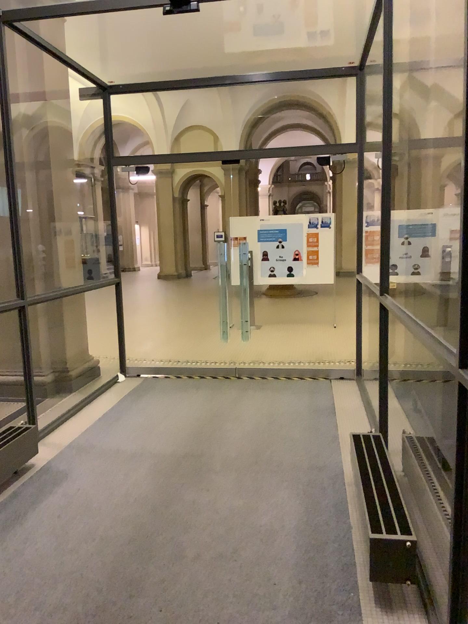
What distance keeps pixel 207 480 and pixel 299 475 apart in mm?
609

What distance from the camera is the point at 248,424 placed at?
4.35m

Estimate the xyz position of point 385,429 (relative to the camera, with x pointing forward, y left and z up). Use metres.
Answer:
(2.90, -0.85, -0.70)

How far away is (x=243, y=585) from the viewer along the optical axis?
7.75 ft

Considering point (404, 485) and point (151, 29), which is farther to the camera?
point (151, 29)

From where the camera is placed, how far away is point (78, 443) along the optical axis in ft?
13.1

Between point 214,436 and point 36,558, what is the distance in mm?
1743

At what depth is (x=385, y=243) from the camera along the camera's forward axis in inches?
142

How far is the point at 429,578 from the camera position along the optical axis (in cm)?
243

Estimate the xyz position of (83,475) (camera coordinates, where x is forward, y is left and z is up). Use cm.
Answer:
(348, 101, -114)

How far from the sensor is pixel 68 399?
4.91 metres

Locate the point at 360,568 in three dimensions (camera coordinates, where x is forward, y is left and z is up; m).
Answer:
(2.38, -0.59, -1.21)

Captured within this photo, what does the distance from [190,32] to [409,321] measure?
3.22 metres

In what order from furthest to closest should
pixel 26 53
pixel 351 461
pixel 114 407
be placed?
pixel 114 407 → pixel 26 53 → pixel 351 461

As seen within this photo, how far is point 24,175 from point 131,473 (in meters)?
2.41

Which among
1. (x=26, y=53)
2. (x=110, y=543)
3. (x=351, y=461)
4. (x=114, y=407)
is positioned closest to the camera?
(x=110, y=543)

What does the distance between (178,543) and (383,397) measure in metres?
1.36

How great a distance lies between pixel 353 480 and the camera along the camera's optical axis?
9.16 feet

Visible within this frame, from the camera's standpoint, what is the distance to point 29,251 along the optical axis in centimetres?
427

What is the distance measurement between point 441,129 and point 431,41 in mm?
754

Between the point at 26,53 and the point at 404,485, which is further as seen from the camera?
the point at 26,53

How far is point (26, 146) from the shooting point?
13.6 feet

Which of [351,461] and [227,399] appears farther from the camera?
[227,399]
